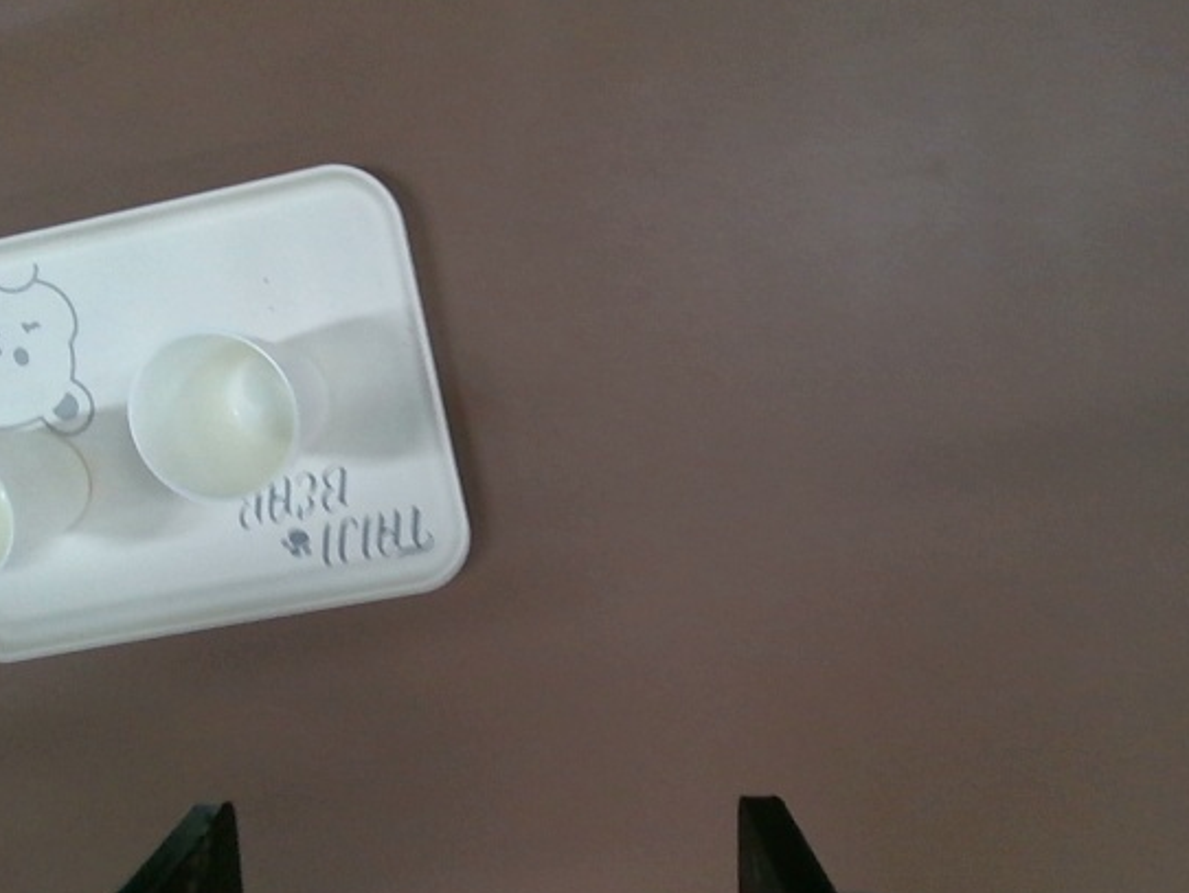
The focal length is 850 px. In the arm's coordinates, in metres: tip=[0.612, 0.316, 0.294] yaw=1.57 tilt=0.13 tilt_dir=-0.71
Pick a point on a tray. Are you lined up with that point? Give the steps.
Tray: pixel (288, 229)
Spot straight below the gripper: (564, 499)
Gap right in the picture ≈ -0.138 m
Gap up in the picture ≈ 0.142 m
Picture right, in the arm's axes = (cos(yaw), sin(yaw)) = (cos(1.57), sin(1.57)) = (0.001, 1.000)
Picture up, in the arm's axes = (-sin(yaw), cos(yaw)) = (-1.000, 0.001)
Move = gap right × picture right + gap up × picture up = -0.138 × (0.001, 1.000) + 0.142 × (-1.000, 0.001) = (-0.142, -0.138) m
Target = tip + move = (0.612, 0.316) + (-0.142, -0.138) = (0.470, 0.178) m
Distance to move = √((-0.142)² + (-0.138)²) = 0.198 m
Lined up (within 0.02 m)? 0.198 ≥ 0.02, so no
